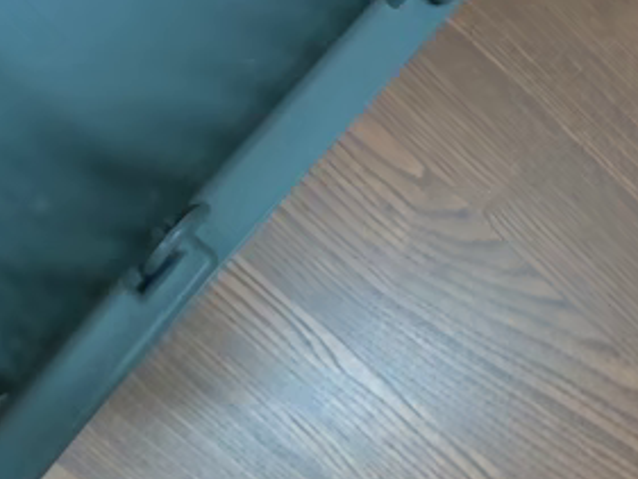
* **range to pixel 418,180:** 0.483 metres
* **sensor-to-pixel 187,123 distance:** 0.433 metres
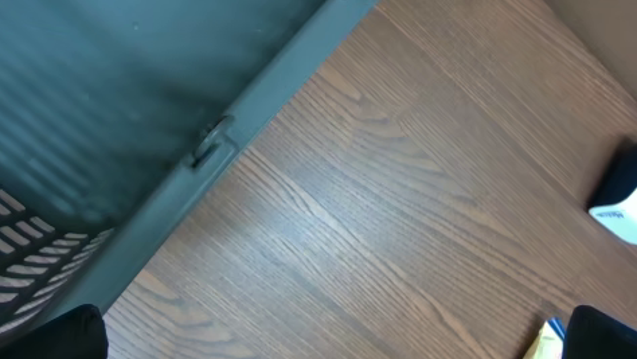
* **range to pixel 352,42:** 0.479 metres
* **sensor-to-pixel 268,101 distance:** 0.173 metres
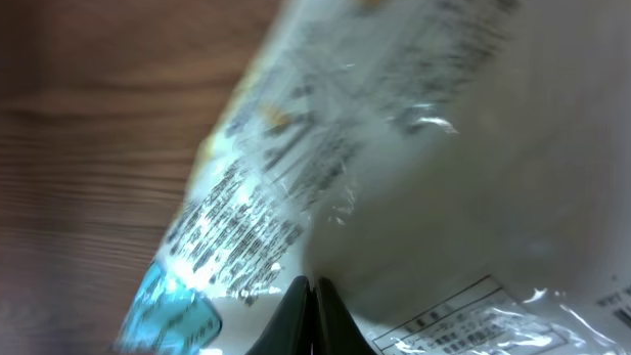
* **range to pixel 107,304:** 0.223 metres
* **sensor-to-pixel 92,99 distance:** 0.147 metres
